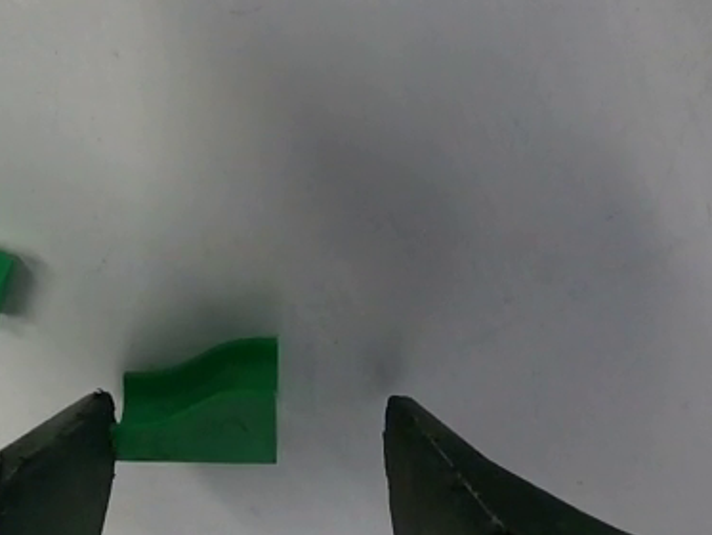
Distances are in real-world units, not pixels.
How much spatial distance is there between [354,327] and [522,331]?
3.2 cm

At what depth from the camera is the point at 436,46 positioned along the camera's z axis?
11.4 cm

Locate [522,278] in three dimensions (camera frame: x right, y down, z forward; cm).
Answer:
(2.9, 0.2, 13.9)

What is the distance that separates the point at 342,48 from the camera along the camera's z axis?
113 mm

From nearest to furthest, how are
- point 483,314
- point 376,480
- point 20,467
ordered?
point 20,467, point 483,314, point 376,480

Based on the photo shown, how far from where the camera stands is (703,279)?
14.1cm

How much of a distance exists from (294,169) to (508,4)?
0.130 ft

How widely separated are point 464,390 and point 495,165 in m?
0.050

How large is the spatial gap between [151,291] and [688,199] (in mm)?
94

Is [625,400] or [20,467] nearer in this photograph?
[20,467]

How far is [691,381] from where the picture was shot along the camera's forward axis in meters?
0.156

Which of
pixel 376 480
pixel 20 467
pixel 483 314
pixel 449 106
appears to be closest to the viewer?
pixel 20 467

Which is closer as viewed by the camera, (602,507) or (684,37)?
(684,37)

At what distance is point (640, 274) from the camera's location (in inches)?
5.50

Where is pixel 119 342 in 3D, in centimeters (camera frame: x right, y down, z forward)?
(-4.6, 1.5, 14.2)

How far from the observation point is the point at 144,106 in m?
0.115

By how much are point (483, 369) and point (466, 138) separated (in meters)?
0.050

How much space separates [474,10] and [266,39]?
0.030 metres

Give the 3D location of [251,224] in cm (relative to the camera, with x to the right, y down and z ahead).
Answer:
(-1.8, -0.7, 12.9)

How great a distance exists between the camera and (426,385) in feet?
0.501

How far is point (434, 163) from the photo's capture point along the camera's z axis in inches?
4.90

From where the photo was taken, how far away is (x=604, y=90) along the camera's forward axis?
12.0 centimetres

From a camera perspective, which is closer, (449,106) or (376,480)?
(449,106)
